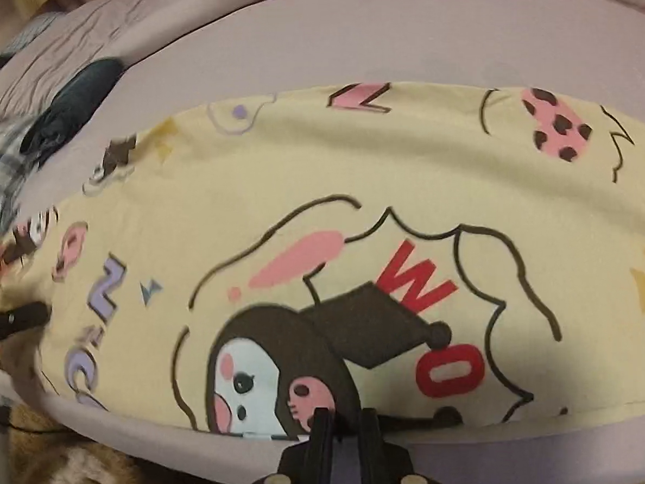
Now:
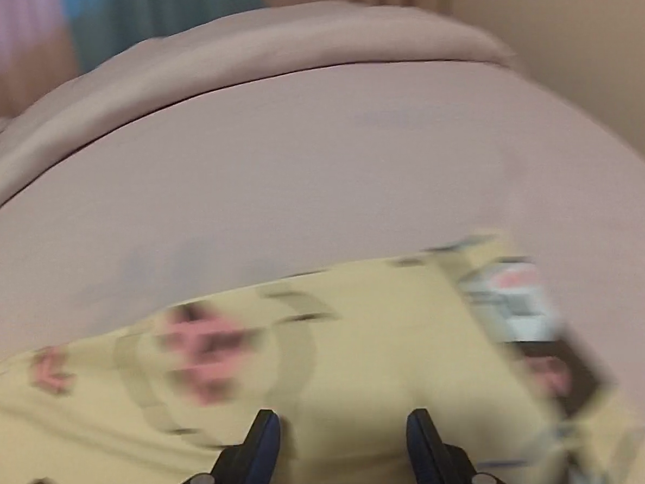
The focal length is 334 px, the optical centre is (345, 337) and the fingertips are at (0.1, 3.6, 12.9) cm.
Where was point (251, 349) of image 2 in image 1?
[595, 141]
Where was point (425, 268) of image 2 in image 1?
out of view
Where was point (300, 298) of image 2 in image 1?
[623, 126]
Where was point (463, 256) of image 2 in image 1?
out of view
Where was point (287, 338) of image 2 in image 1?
[622, 146]
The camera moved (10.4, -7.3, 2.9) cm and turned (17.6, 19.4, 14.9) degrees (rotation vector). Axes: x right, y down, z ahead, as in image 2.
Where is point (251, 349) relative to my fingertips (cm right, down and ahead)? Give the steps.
Match in image 1: (595, 141)
Lens distortion: too large to triangulate
Depth ~ 13.6 cm
Right of the camera = (x - centre x) * depth / focal length = (251 - 345) * 13.6 / 334 = -3.8 cm
Down from the camera = (y - centre y) * depth / focal length = (349 - 337) * 13.6 / 334 = 0.5 cm
Offset = (right, down, depth) - fingertips = (-3.8, 0.5, 13.6) - (0.1, 3.6, 12.9) = (-3.9, -3.1, 0.7) cm
Would closing now pinch that exact spot? no
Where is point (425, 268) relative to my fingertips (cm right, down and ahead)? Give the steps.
Match in image 1: out of view, so can't triangulate
Depth ~ 15.5 cm
Right of the camera = (x - centre x) * depth / focal length = (425 - 345) * 15.5 / 334 = 3.7 cm
Down from the camera = (y - centre y) * depth / focal length = (268 - 337) * 15.5 / 334 = -3.2 cm
Offset = (right, down, depth) - fingertips = (3.7, -3.2, 15.5) - (0.1, 3.6, 12.9) = (3.6, -6.8, 2.6) cm
Would closing now pinch that exact spot? no
